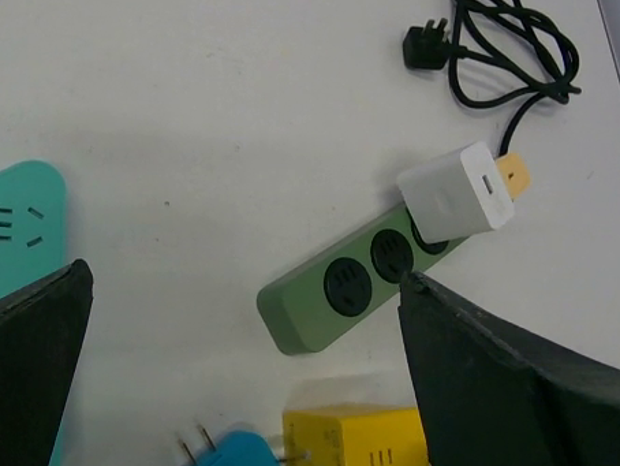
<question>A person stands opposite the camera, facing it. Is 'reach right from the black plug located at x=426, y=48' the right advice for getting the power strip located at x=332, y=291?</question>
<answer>yes</answer>
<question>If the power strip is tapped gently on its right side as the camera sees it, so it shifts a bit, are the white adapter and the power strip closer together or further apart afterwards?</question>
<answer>further apart</answer>
